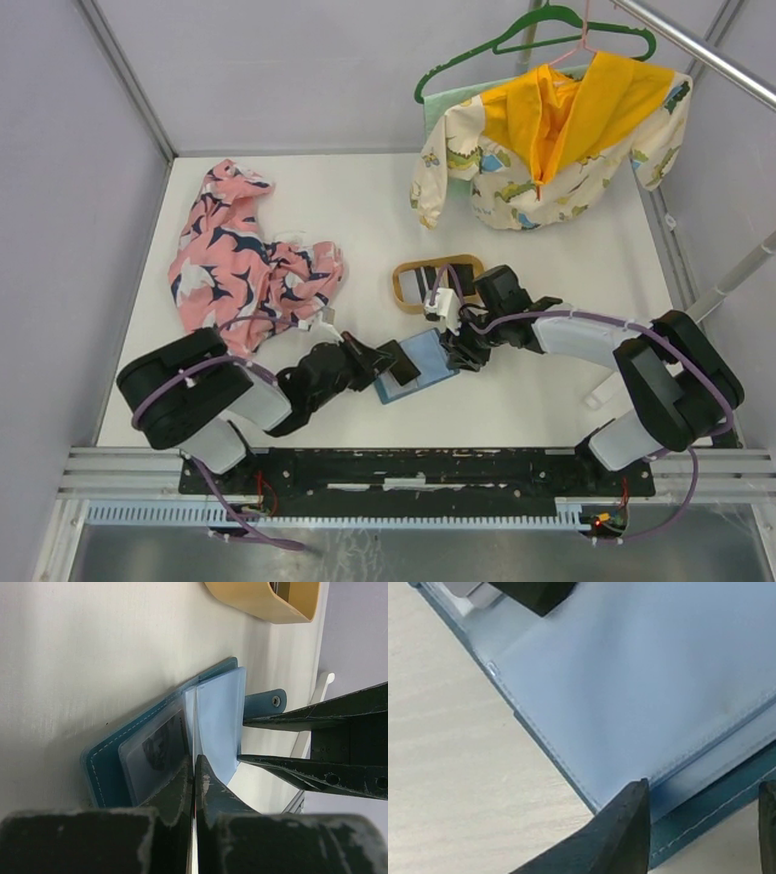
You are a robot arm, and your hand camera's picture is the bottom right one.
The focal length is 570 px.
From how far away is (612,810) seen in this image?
0.395 feet

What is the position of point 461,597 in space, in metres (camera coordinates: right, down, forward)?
(-0.030, -0.034, 0.160)

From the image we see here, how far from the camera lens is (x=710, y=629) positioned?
138 mm

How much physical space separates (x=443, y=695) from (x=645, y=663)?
0.207 ft

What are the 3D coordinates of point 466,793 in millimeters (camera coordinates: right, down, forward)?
(-32, 19, 177)

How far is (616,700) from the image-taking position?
0.149 metres

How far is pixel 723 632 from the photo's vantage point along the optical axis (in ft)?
0.448

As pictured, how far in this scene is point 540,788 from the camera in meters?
0.169

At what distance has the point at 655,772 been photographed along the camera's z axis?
0.481 ft

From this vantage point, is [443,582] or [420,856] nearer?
[443,582]

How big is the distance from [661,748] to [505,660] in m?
0.048

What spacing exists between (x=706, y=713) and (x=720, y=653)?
0.051ft

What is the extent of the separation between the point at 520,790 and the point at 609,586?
0.209 feet

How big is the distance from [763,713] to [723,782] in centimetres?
2.2

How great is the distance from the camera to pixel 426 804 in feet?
0.599

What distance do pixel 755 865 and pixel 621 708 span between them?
56 millimetres

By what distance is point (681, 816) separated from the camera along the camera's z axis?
0.151 m

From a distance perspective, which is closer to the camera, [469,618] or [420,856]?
[469,618]

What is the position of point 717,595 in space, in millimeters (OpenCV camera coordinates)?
(33, -32, 136)

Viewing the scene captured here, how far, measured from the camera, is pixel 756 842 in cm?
14.9
